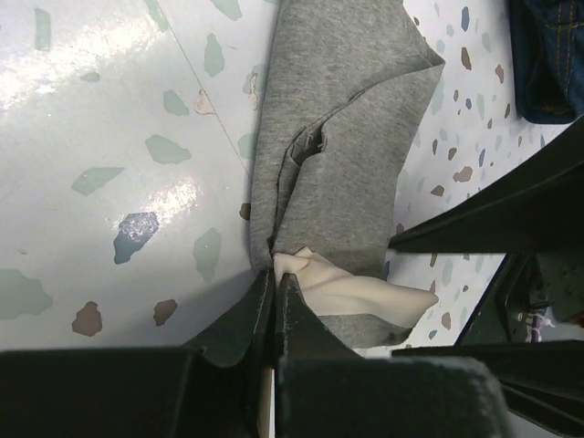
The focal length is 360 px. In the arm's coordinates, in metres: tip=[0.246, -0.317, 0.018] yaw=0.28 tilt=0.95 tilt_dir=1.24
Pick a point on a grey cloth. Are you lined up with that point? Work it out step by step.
Grey cloth: pixel (353, 75)
Where the gripper would land if it went straight down: (264, 275)
Offset right in the image ≈ 0.049 m
Offset up in the image ≈ 0.092 m
Image right, in the arm's axes = (cos(yaw), sin(yaw)) = (cos(0.28), sin(0.28)) = (0.961, 0.276)
Image up, in the arm's axes = (-sin(yaw), cos(yaw)) = (-0.276, 0.961)
Move = offset right * image right + offset up * image up = 0.049 * (0.961, 0.276) + 0.092 * (-0.276, 0.961) = (0.022, 0.102) m
Target = tip + move = (0.246, -0.317) + (0.022, 0.102) = (0.268, -0.215) m
Distance to move = sqrt(0.022^2 + 0.102^2) = 0.104 m
Lined up (within 0.02 m)? 0.104 >= 0.02, so no
